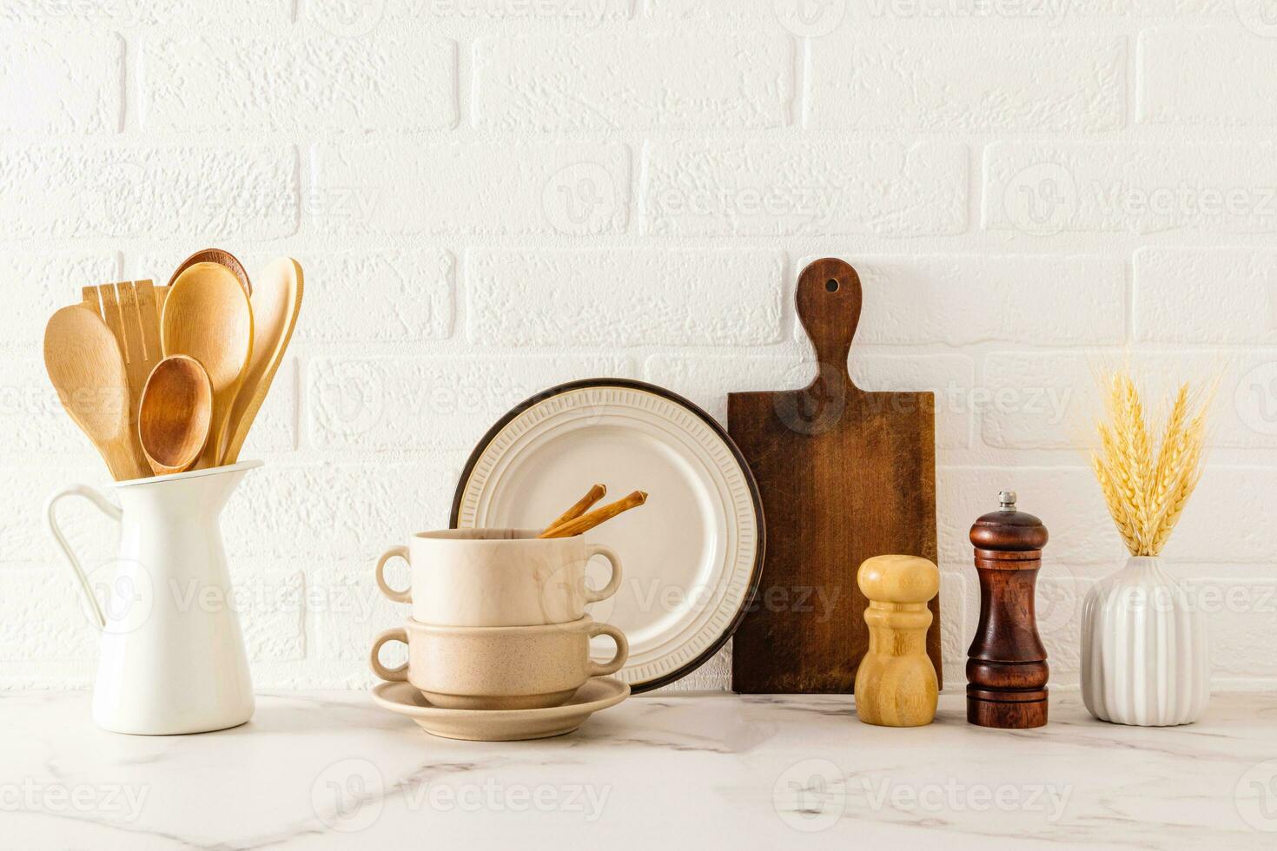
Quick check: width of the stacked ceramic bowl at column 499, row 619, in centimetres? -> around 15.7 centimetres
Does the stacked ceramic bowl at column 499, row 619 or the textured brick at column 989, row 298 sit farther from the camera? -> the textured brick
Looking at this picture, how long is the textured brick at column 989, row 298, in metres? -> around 0.260 metres
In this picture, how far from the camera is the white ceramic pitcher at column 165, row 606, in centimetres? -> around 100.2 centimetres
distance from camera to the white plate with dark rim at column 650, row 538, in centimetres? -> around 115.4 centimetres
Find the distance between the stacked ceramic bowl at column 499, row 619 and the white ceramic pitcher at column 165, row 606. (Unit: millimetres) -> around 225 millimetres
